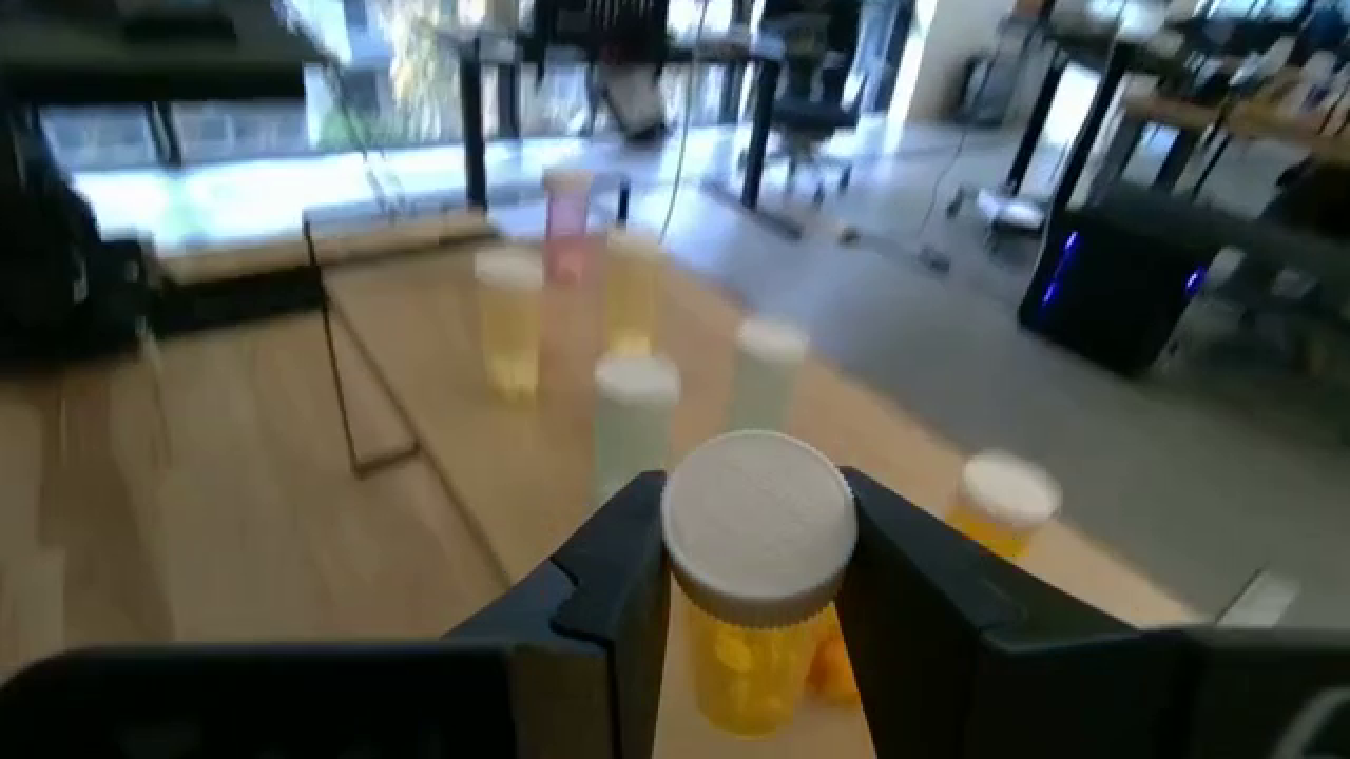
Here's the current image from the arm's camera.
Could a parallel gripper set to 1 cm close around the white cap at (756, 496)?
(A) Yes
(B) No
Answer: B
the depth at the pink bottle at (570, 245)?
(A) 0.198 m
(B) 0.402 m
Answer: B
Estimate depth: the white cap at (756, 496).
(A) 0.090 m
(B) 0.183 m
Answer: A
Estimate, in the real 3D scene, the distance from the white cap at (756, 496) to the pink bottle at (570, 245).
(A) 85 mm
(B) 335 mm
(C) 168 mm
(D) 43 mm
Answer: B
